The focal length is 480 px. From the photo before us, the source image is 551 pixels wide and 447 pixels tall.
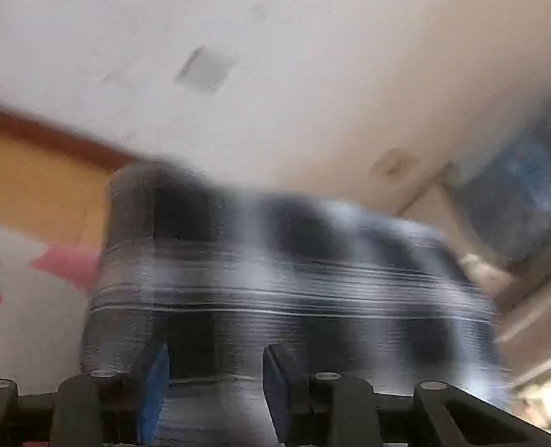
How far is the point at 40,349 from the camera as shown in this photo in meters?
0.21

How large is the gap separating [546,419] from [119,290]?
5.594 ft

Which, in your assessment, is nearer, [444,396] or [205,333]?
[444,396]

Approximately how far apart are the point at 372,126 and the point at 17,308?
89.7 cm

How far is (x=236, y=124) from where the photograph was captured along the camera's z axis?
0.98 m

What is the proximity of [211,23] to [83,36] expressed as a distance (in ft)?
0.77

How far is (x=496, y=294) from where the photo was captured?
1088mm

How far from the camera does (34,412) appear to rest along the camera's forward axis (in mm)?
78

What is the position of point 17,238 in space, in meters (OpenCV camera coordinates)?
(-0.147, 0.008, 0.249)

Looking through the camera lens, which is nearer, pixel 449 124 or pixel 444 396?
pixel 444 396

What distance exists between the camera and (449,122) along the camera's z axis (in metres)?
1.01

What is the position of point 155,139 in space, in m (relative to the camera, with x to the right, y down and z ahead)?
(-0.249, -0.178, 0.983)

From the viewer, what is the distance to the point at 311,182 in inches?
44.13

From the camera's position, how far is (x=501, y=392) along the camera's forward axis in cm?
22.0

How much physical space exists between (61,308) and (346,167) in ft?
3.00

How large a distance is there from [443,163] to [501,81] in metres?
0.25

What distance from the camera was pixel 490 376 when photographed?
22.0 cm

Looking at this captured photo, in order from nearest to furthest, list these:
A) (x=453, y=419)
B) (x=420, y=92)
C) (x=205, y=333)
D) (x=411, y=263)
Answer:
(x=453, y=419)
(x=205, y=333)
(x=411, y=263)
(x=420, y=92)

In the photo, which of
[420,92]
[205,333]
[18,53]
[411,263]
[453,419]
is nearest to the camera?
[453,419]

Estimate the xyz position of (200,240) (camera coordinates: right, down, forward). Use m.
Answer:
(-0.030, 0.007, 0.190)

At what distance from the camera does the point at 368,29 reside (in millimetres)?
844

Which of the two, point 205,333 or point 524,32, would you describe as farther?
point 524,32

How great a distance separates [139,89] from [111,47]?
10.8cm
